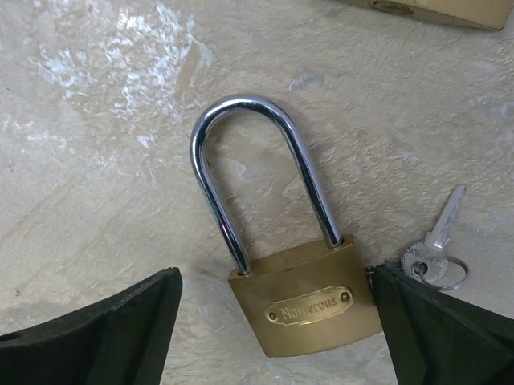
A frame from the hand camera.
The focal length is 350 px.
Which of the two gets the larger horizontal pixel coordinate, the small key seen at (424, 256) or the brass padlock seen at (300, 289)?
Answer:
The small key
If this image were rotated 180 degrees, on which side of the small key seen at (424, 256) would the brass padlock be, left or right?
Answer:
Right
